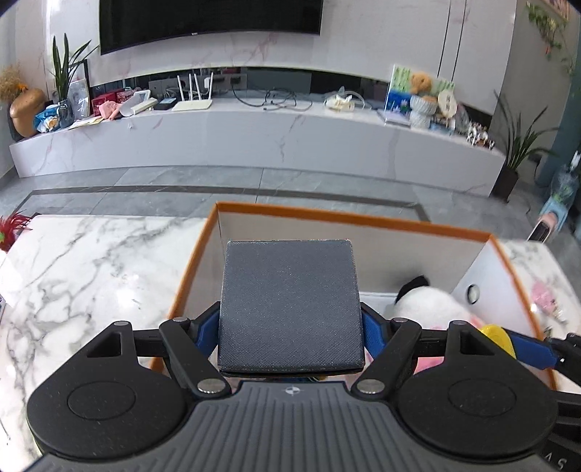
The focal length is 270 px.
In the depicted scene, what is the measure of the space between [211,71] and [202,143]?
0.412 m

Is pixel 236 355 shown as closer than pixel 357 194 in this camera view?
Yes

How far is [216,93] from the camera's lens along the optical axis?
4.050ft

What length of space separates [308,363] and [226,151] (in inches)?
49.87

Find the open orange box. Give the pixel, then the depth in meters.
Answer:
[363,217], 0.227 meters

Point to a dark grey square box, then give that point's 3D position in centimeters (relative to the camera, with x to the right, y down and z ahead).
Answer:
(289,303), at (0.1, 2.7, 11.3)

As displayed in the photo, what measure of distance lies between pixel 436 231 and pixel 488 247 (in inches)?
2.80

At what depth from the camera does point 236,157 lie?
4.105 ft

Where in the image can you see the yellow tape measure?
(496, 336)

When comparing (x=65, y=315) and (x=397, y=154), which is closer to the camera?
(x=65, y=315)

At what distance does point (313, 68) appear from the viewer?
45.56 inches

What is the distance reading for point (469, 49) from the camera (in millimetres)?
926

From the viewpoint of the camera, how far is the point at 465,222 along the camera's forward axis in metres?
1.119

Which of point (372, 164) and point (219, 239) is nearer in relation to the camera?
point (219, 239)

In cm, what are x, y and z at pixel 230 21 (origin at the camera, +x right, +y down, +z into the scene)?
(-26.9, -101.9, 93.0)

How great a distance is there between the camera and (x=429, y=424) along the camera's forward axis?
42 mm

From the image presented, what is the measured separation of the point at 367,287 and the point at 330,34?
1.290 metres

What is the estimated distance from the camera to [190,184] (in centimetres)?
116.4

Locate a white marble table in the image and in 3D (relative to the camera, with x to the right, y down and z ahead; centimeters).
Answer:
(84, 261), at (-29.0, 2.9, 30.4)

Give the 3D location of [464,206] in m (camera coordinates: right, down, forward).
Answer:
(0.950, -0.190, 1.229)

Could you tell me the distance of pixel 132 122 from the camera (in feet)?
3.614
